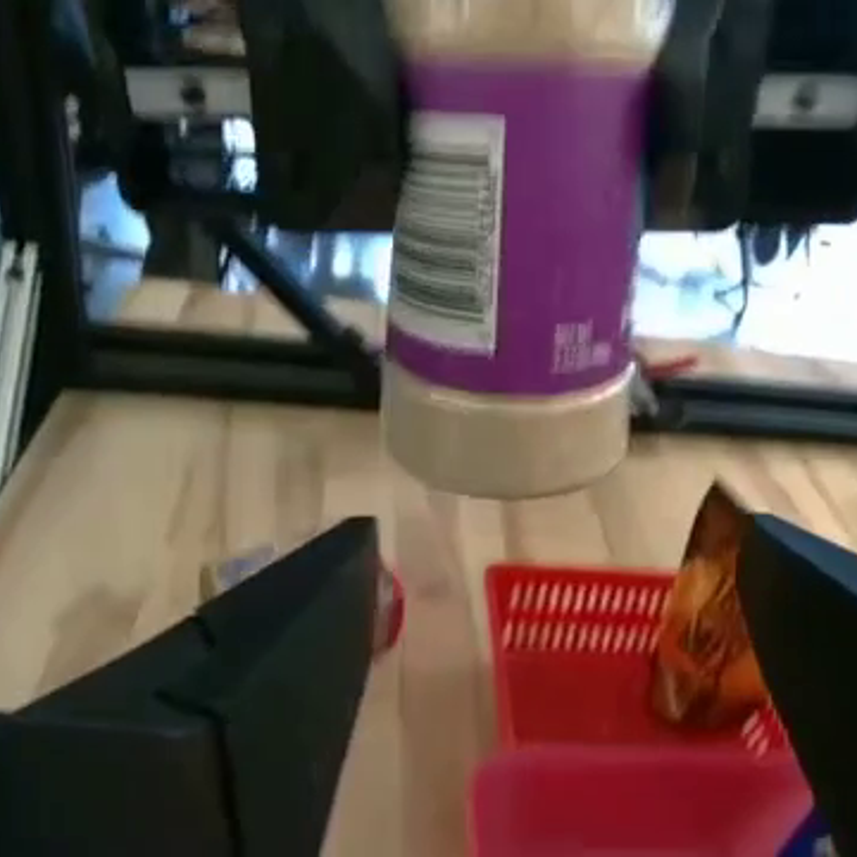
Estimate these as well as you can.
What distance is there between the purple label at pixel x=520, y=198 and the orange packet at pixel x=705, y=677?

332 mm

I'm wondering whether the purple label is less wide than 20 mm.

no

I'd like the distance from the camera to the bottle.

115 mm

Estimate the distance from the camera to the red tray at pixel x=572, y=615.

416 mm

